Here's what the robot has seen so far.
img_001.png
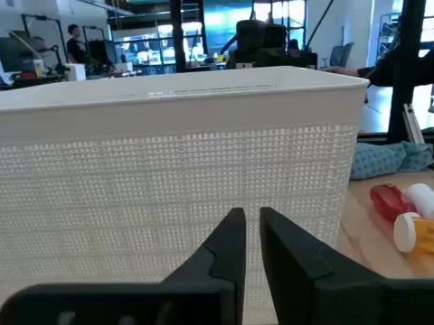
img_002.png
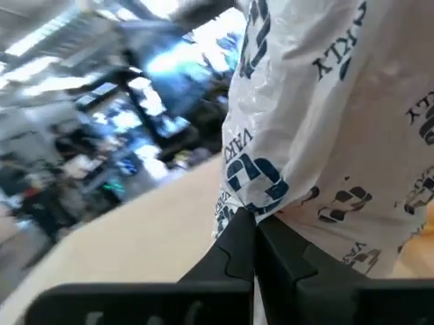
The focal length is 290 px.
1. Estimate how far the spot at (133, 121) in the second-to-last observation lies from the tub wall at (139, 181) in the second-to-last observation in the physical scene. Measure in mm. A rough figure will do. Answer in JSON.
{"answer_mm": 37}
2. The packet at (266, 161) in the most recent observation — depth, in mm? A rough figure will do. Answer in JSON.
{"answer_mm": 93}
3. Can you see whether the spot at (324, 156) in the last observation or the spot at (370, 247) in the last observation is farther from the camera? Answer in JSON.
{"answer": "spot at (370, 247) in the last observation"}
